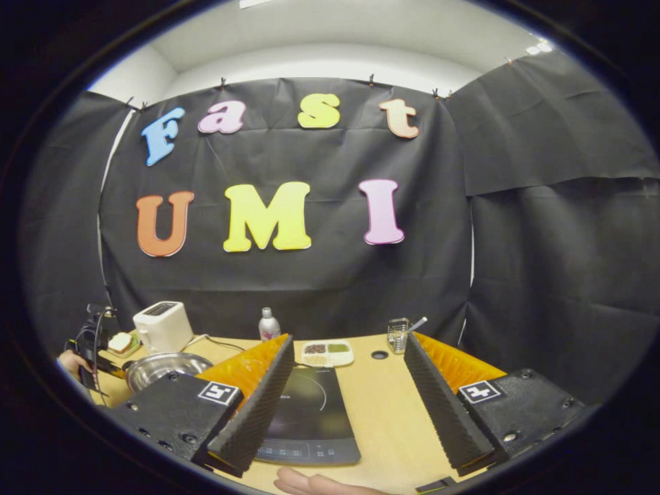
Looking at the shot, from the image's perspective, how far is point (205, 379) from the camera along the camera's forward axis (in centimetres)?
7.6

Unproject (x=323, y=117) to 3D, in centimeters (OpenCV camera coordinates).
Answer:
(-4.6, -71.7, 90.4)

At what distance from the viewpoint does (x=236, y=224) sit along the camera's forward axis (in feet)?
2.810

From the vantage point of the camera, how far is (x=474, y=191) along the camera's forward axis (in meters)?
0.822

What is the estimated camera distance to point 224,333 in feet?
2.672

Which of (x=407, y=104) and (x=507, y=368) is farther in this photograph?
(x=407, y=104)

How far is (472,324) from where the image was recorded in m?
0.817

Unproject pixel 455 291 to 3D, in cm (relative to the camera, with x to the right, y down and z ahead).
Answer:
(57.3, 23.0, 87.7)

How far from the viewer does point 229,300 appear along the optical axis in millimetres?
829

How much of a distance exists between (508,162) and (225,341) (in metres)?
1.371

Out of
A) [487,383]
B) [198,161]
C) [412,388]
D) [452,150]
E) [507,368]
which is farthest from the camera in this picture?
[452,150]

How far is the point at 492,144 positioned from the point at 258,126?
1.084 m

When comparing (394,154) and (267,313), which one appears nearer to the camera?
(267,313)

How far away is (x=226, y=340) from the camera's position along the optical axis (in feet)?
2.321

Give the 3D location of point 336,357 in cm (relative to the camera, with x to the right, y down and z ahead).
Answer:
(1.4, 38.0, 59.9)

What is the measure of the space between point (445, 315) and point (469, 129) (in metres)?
1.058

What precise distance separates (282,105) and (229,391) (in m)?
1.226

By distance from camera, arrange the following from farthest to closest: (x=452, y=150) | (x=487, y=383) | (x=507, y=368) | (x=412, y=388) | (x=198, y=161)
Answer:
(x=452, y=150) > (x=198, y=161) > (x=507, y=368) > (x=412, y=388) > (x=487, y=383)

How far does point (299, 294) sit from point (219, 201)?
560 millimetres

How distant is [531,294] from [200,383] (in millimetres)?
914

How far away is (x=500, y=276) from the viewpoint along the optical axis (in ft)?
2.278

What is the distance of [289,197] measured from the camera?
88.9cm

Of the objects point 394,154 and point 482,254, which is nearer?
point 482,254
